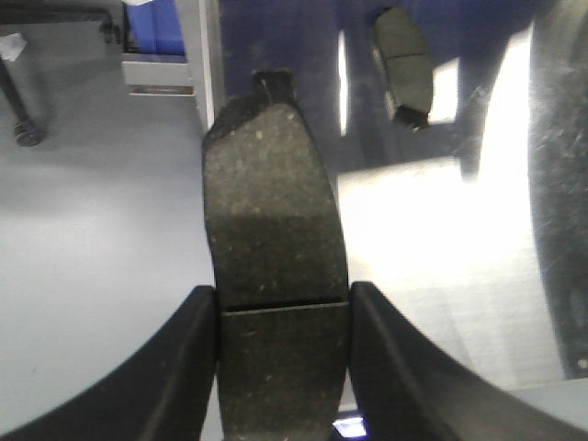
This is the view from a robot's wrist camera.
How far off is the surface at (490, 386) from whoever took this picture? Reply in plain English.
The surface at (490, 386) lies at roughly 2.9 in from the camera.
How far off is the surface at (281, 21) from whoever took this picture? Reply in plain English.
The surface at (281, 21) lies at roughly 14.7 in from the camera.
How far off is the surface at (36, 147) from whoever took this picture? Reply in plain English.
The surface at (36, 147) lies at roughly 46.7 in from the camera.
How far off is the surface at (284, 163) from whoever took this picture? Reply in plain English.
The surface at (284, 163) lies at roughly 4.5 in from the camera.
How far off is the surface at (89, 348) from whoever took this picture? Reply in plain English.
The surface at (89, 348) lies at roughly 40.7 in from the camera.
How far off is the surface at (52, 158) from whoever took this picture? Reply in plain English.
The surface at (52, 158) lies at roughly 46.4 in from the camera.
